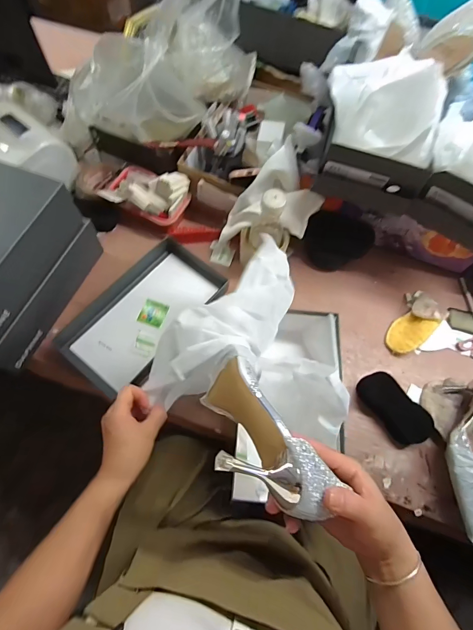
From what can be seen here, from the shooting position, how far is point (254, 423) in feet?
1.133

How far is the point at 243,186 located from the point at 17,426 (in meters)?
1.152

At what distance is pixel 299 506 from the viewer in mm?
289

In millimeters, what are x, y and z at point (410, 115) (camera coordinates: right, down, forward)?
(215, -246, 441)

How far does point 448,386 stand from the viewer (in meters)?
0.603

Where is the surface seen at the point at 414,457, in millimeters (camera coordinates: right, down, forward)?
(294, 237, 568)

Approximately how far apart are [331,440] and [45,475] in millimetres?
1020

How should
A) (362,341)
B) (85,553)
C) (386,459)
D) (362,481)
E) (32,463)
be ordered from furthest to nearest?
(32,463) → (362,341) → (386,459) → (85,553) → (362,481)

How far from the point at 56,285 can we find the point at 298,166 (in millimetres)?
488

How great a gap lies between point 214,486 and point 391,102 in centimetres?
59.3

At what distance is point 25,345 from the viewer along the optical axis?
588mm

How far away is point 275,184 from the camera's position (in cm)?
64.2

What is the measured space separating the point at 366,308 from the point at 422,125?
32.4cm

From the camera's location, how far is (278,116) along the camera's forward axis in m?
0.767

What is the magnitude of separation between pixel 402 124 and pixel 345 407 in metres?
0.377

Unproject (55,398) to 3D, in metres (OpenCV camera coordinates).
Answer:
(-0.648, 0.303, 1.193)

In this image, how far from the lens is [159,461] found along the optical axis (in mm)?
552

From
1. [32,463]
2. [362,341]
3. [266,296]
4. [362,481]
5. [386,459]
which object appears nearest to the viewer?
[362,481]

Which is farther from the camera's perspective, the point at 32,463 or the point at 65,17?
the point at 65,17

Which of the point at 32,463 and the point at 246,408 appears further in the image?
the point at 32,463

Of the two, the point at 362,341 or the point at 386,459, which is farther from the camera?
the point at 362,341

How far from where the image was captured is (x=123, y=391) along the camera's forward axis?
439mm

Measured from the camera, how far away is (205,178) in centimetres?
65.9
